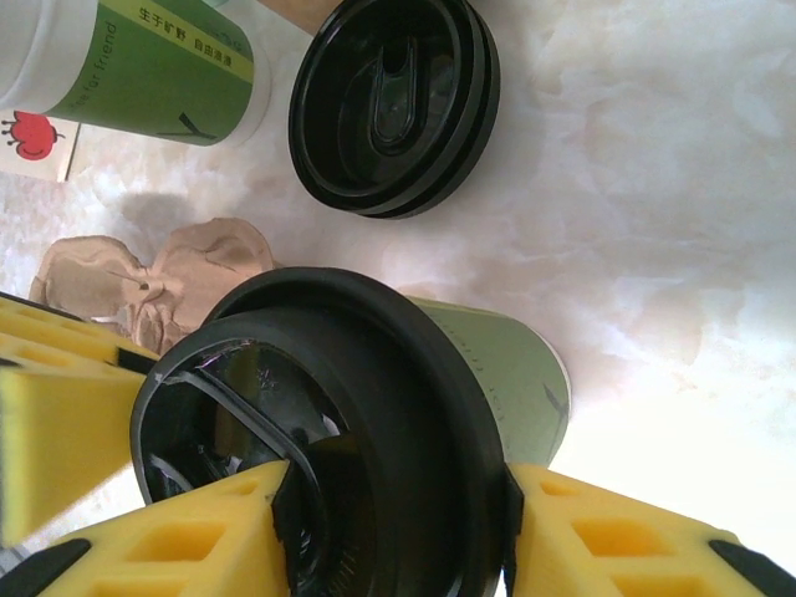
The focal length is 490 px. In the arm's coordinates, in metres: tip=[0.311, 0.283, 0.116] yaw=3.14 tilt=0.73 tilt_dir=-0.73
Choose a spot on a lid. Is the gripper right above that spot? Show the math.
Lid: at (411, 373)
Where the gripper would land: (401, 488)
Gap right in the picture ≈ 0.005 m
Gap up in the picture ≈ 0.022 m
Picture right, in the arm's axes = (cos(yaw), sin(yaw)) = (cos(3.14), sin(3.14)) = (-1.000, 0.002)
Picture up, in the arm's axes = (-sin(yaw), cos(yaw)) = (-0.002, -1.000)
Move = gap right · picture right + gap up · picture up = 0.005 · (-1.000, 0.002) + 0.022 · (-0.002, -1.000) = (-0.005, -0.022) m
Target = tip + move = (0.311, 0.283) + (-0.005, -0.022) = (0.306, 0.261) m
Distance to move = √((-0.005)² + (-0.022)²) = 0.023 m
Lined up (within 0.02 m)? 0.023 ≥ 0.02, so no
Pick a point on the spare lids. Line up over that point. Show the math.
Spare lids: at (392, 106)
Where the gripper would land: (401, 488)
Gap right in the picture ≈ -0.058 m
Gap up in the picture ≈ 0.115 m
Picture right, in the arm's axes = (cos(yaw), sin(yaw)) = (cos(3.14), sin(3.14)) = (-1.000, 0.002)
Picture up, in the arm's axes = (-sin(yaw), cos(yaw)) = (-0.002, -1.000)
Move = gap right · picture right + gap up · picture up = -0.058 · (-1.000, 0.002) + 0.115 · (-0.002, -1.000) = (0.058, -0.115) m
Target = tip + move = (0.311, 0.283) + (0.058, -0.115) = (0.369, 0.168) m
Distance to move = √(0.058² + (-0.115)²) = 0.129 m
Lined up before the move (within 0.02 m)? 0.129 ≥ 0.02, so no
